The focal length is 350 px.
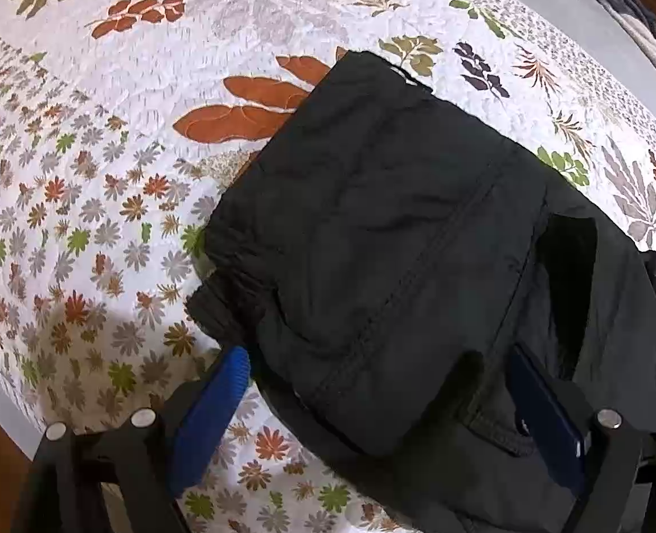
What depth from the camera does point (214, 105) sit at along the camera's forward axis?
0.18 meters

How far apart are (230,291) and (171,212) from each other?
56mm

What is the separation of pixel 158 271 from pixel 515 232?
15.9cm

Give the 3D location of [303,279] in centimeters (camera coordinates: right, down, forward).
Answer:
(-0.8, 0.4, 11.6)

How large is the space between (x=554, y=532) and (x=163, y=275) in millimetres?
215

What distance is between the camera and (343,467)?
12.1cm

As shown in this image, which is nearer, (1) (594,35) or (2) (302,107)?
(2) (302,107)

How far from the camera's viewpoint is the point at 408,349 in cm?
11.6

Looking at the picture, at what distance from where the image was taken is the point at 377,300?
0.12 m

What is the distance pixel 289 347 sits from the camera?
0.11 meters

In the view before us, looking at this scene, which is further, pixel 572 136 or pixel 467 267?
pixel 572 136

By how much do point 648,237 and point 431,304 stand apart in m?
0.35

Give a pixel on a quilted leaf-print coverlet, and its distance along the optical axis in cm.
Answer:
(89,199), 13.8 cm

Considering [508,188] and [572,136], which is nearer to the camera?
[508,188]

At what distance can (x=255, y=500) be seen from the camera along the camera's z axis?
0.12m

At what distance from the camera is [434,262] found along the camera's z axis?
0.422 feet

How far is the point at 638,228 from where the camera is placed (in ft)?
0.87

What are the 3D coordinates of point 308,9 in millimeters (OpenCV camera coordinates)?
(-24, -216, 239)
